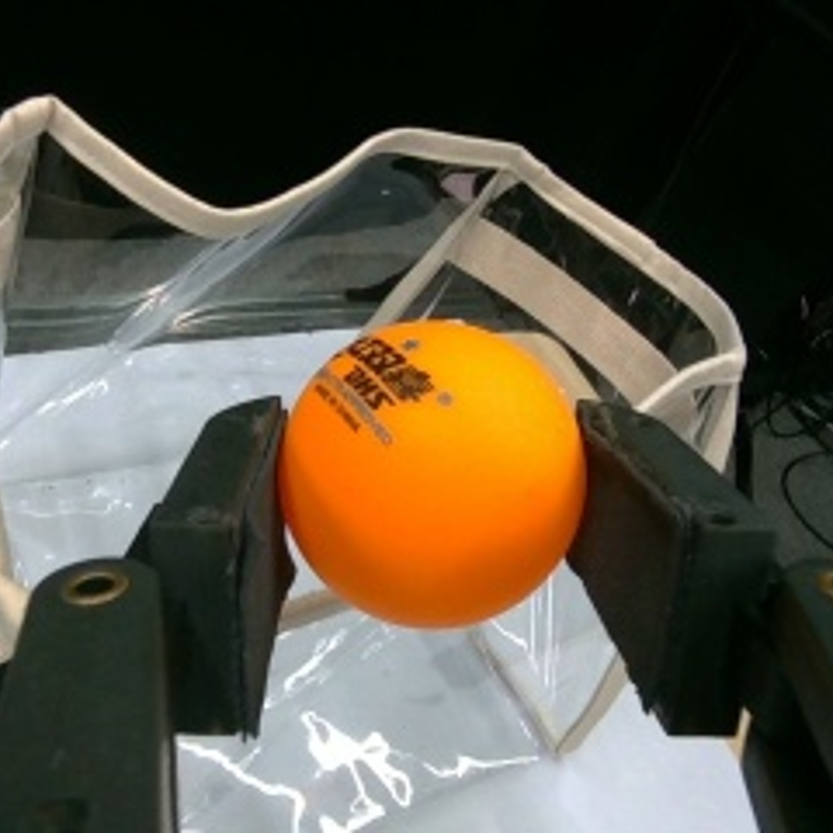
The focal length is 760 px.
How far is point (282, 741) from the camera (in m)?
0.32
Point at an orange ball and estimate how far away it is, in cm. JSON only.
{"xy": [432, 473], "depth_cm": 6.9}
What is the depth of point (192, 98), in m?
1.07
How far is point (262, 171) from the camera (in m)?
1.21
